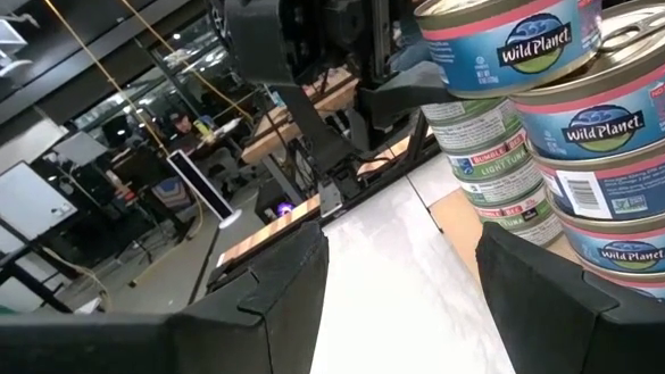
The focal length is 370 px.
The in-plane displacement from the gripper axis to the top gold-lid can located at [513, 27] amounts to 0.052 m to the right and 0.063 m up.
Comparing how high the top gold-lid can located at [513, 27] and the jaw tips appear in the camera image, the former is higher.
